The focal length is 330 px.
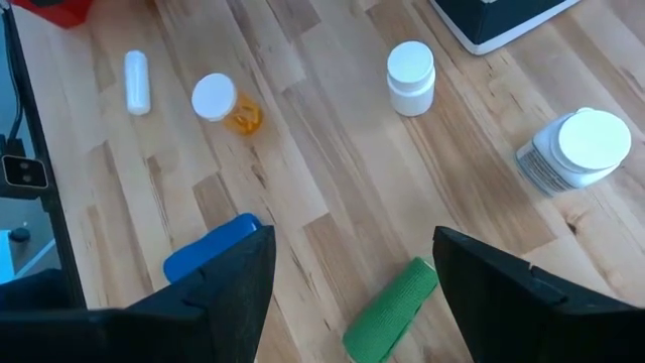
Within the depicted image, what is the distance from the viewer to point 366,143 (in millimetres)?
333

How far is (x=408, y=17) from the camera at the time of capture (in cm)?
34.4

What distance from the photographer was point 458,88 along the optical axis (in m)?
0.318

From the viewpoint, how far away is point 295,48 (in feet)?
1.224

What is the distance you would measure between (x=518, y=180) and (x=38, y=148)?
592 millimetres

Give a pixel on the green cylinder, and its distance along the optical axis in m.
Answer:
[391,309], 0.276 m

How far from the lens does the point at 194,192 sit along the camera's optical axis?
1.235 ft

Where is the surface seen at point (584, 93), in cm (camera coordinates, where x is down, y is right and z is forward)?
(-8.0, 22.5, 28.8)

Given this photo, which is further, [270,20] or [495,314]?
[270,20]

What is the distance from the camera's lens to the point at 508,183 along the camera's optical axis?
0.293 meters

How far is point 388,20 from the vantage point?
0.349 m

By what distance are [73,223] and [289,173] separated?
0.301 meters

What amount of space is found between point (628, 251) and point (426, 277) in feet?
0.527

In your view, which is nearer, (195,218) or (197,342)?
(197,342)

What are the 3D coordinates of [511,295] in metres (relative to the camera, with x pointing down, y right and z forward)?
(0.023, 0.038, 0.068)

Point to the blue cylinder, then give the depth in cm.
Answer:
(210, 247), 33.0 cm

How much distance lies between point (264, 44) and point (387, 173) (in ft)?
0.697

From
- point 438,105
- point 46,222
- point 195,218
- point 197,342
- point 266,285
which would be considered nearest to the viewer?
point 197,342

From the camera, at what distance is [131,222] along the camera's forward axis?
1.289ft
